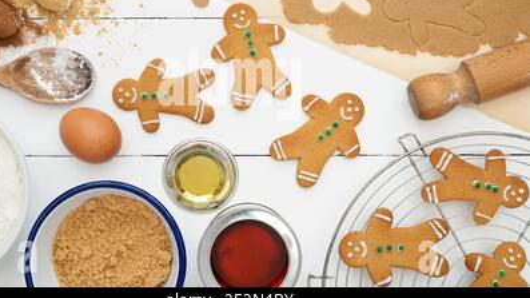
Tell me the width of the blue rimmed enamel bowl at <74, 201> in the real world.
137 millimeters.
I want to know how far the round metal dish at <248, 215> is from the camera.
1032 millimeters.
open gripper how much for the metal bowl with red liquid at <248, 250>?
91 millimeters.
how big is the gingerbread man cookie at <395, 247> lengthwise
103 millimeters.
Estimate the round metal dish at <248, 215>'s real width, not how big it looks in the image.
89 millimeters.
